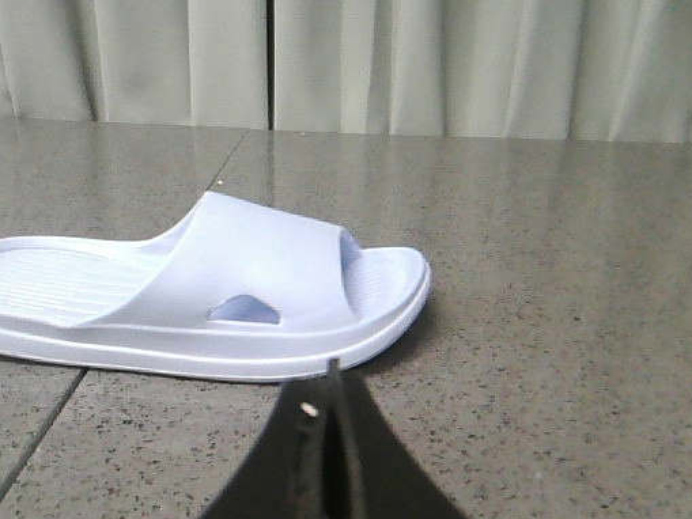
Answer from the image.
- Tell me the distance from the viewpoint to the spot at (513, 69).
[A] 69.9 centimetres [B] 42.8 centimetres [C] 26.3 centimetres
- A
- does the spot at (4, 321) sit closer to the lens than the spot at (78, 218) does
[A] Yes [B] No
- A
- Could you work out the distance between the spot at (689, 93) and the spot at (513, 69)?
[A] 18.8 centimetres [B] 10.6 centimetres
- A
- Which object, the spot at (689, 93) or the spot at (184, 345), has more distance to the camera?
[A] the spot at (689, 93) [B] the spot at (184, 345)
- A
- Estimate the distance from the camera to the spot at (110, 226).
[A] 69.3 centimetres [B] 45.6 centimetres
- B
